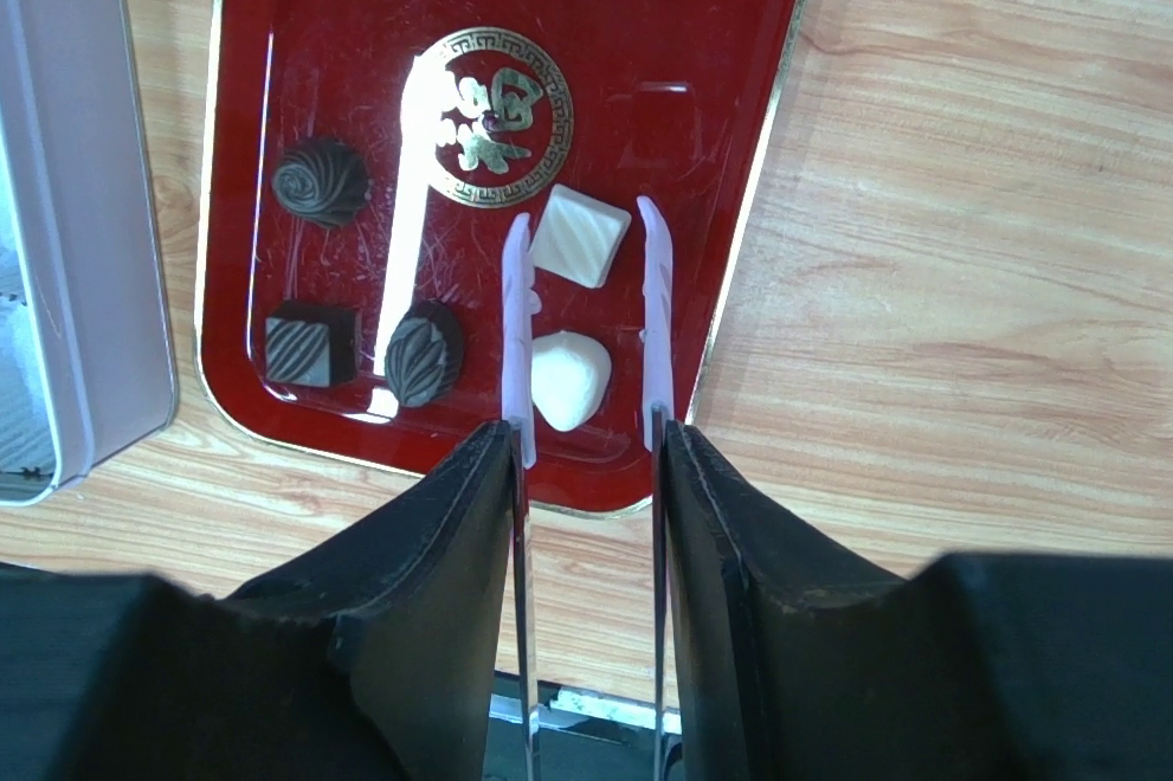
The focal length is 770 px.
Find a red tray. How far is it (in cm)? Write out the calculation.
Location: (674, 36)
Edges: (208, 193), (741, 223)
Size in the image = √((741 - 208)² + (223 - 193)²) = 534 px
True size ≈ 17.2 cm
Distance = focal length · true size / size in the image = 770 · 17.2 / 534 = 24.8 cm
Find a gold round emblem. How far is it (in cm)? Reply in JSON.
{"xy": [491, 116], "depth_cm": 24.3}
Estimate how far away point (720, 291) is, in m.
0.240
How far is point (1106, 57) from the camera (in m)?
0.226
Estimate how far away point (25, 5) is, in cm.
20.8
